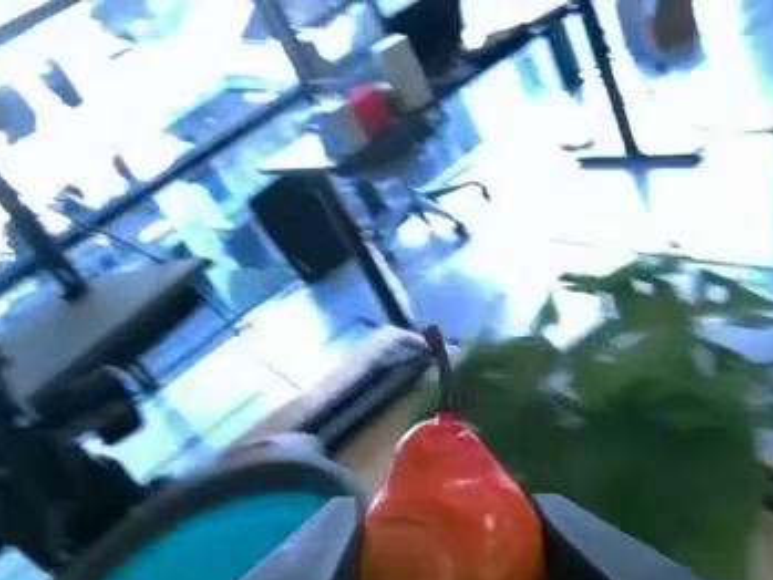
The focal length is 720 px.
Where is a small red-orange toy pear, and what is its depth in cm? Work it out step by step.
Pixel: (452, 543)
Opposite edges: (373, 500), (528, 500)
Span in pixels = 528 - 373 = 155 px
Actual span: about 2.2 cm
Depth = focal length * actual span / span in pixels = 720 * 2.2 / 155 = 10.2 cm
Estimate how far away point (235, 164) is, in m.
3.588
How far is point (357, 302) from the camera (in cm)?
330.9
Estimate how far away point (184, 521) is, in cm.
36.1
